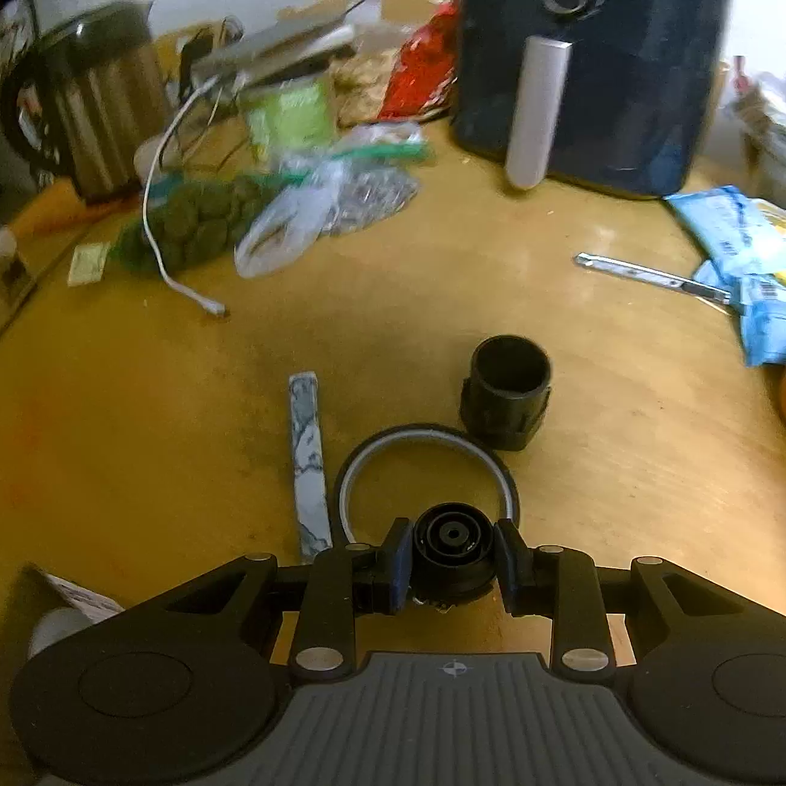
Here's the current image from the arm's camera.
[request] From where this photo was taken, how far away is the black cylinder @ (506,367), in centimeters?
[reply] 22.4 centimeters
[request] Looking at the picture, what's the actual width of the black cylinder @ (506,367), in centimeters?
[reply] 4.1 centimeters
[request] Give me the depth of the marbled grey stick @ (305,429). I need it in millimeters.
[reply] 229 millimeters
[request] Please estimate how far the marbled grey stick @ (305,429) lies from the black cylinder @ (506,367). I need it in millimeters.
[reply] 109 millimeters
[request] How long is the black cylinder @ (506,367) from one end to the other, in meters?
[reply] 0.058 meters
